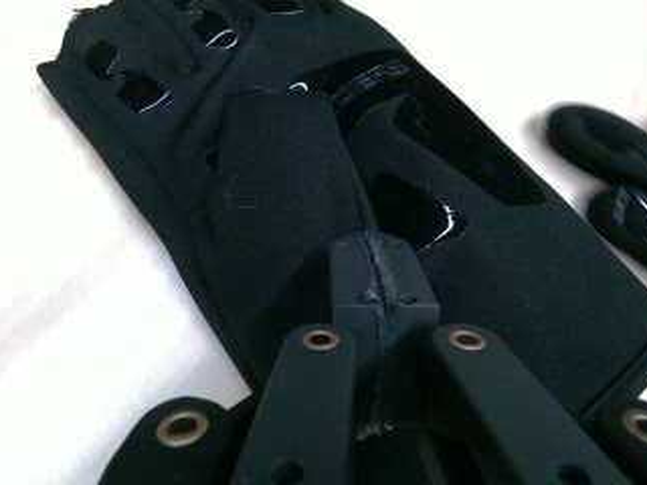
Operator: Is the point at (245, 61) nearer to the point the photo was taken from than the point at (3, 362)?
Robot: No
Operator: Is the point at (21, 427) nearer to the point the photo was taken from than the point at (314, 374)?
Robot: No
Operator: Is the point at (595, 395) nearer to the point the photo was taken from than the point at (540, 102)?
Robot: Yes
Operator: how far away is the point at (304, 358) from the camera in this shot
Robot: Approximately 0.066m
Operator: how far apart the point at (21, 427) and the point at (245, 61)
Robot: Approximately 0.125m
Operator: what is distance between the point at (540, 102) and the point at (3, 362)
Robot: Approximately 0.181m
